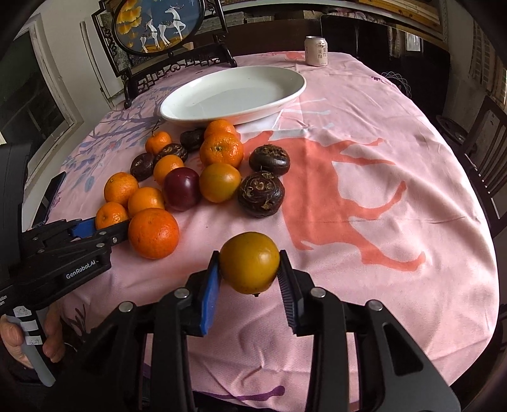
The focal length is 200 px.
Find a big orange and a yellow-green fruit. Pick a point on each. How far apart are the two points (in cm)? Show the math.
Big orange: at (154, 230), depth ≈ 13.7 cm
Yellow-green fruit: at (249, 256), depth ≈ 9.8 cm
Offset across the image ≈ 7.4 cm
Depth offset = 13.7 - 9.8 = 3.9 cm
Distance = sqrt(offset across the image^2 + depth offset^2) = sqrt(7.4^2 + 3.9^2) = 8.4 cm
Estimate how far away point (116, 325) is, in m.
0.050
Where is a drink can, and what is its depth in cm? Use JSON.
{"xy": [316, 46], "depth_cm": 36.5}
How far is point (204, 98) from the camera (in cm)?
33.7
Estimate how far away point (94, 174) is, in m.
0.272
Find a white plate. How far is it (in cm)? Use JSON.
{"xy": [238, 95], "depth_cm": 31.9}
